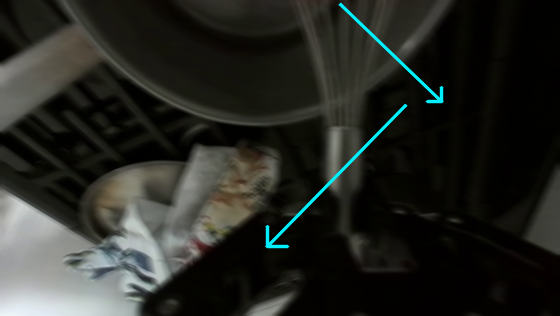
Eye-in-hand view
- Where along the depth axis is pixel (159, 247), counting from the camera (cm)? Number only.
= 31.4
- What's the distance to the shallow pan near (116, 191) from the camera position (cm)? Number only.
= 35.3
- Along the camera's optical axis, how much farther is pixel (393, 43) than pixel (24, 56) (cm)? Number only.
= 3.4
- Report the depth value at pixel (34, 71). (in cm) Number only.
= 16.0
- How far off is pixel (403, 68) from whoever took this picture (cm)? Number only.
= 32.1
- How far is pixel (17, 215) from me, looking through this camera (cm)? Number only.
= 131.7
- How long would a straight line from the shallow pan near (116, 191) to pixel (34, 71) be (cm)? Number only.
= 21.6
